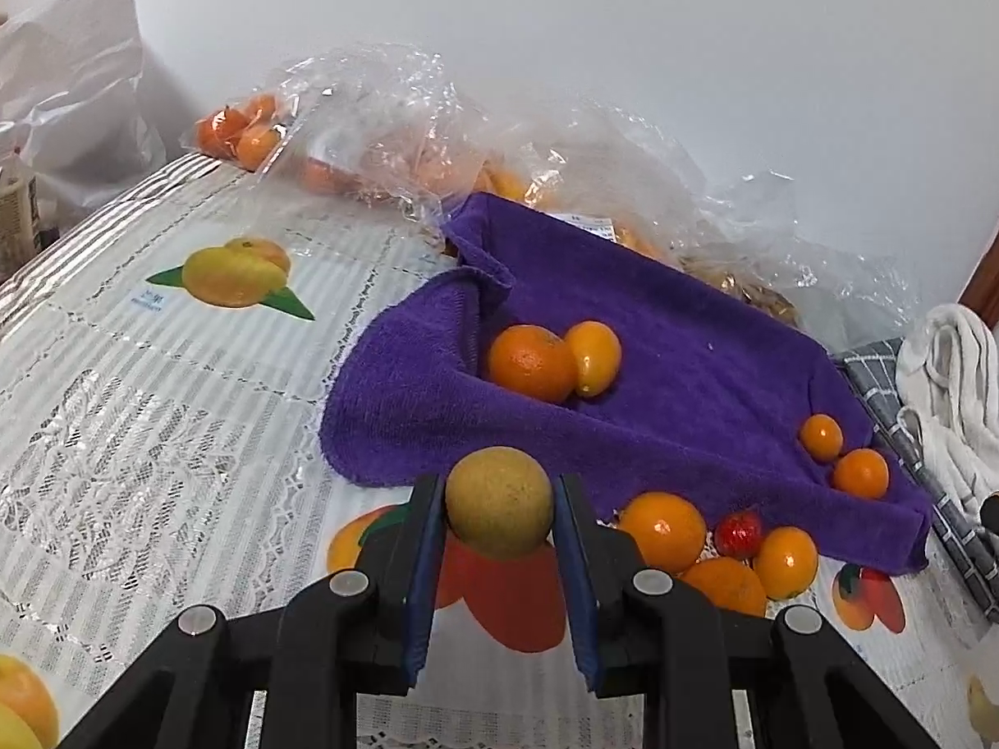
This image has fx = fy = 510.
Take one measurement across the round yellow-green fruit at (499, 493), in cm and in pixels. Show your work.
True span ≈ 2.6 cm
Opposite edges: (499, 447), (499, 560)
Apparent span = 560 − 447 = 113 px
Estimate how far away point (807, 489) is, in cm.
20.5
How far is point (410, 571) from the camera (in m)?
0.078
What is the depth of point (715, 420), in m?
0.281
